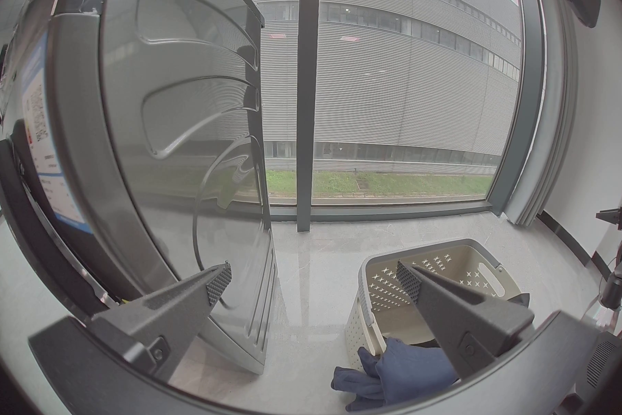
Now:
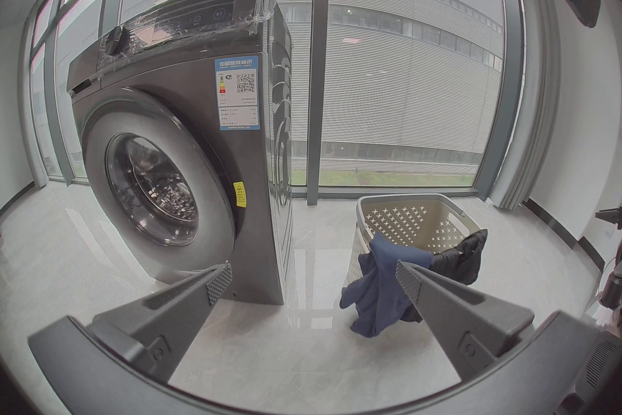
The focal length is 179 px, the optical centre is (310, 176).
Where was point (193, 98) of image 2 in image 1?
out of view
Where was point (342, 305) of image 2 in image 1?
[334, 386]
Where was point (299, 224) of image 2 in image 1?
[286, 257]
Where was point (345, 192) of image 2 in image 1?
[343, 213]
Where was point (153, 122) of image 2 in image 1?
out of view
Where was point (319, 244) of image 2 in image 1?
[310, 288]
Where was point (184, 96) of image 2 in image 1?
out of view
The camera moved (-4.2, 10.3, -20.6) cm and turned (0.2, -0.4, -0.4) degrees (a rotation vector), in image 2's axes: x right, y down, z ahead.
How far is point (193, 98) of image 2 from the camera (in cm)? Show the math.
Match in image 1: out of view, so can't triangulate
Depth ≈ 23.6 cm
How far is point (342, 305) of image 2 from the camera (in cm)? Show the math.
Match in image 1: (334, 386)
Lens distortion: too large to triangulate
Depth ≈ 45.8 cm
